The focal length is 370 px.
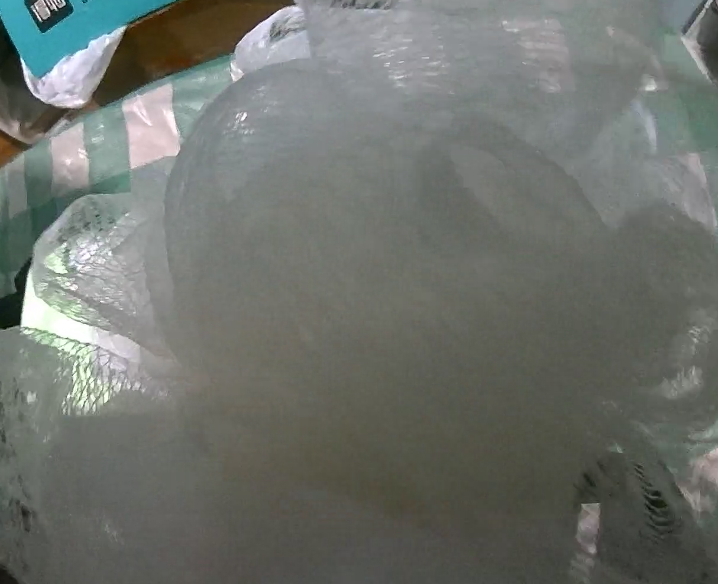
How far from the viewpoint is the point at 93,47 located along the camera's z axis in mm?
219

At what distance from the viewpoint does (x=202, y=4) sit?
0.24 meters

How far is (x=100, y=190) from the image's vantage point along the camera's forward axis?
13.7 cm

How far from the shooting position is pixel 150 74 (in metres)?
0.31

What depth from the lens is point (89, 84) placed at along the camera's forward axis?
0.805 feet

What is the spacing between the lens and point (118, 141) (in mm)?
132

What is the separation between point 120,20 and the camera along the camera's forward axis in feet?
0.69

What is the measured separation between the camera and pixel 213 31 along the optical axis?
0.28 meters

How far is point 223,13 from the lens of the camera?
0.26m
